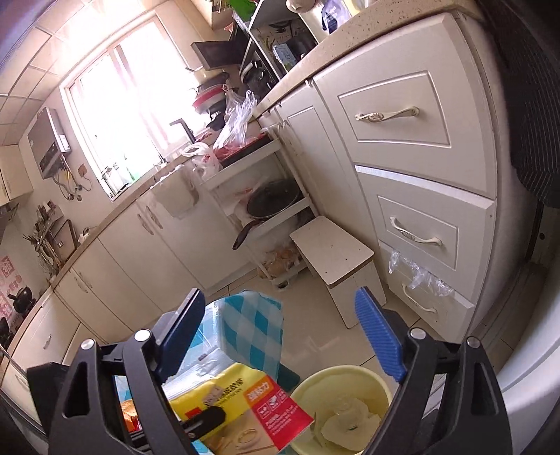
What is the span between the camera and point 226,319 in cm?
42.7

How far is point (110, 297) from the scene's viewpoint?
41.23 inches

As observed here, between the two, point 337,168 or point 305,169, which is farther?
point 305,169

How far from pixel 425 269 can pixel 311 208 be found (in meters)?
0.621

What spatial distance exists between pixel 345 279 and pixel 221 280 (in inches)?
33.12

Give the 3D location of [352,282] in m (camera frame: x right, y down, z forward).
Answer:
(0.216, 0.143, 0.612)

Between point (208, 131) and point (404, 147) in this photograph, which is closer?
point (404, 147)

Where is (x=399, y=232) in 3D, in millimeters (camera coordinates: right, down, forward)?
(257, -5, 416)

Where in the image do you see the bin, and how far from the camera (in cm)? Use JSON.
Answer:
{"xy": [350, 377], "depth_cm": 36.3}

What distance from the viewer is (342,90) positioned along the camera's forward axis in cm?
30.5

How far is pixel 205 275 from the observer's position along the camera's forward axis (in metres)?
1.173

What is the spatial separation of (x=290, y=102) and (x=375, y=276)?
59.1cm

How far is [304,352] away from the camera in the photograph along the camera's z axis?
2.280 ft

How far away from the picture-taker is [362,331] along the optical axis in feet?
2.140

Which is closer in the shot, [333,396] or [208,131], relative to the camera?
[333,396]

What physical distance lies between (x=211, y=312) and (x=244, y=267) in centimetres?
80.2

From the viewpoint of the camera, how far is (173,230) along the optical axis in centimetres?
102.8

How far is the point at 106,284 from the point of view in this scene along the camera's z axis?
1014mm
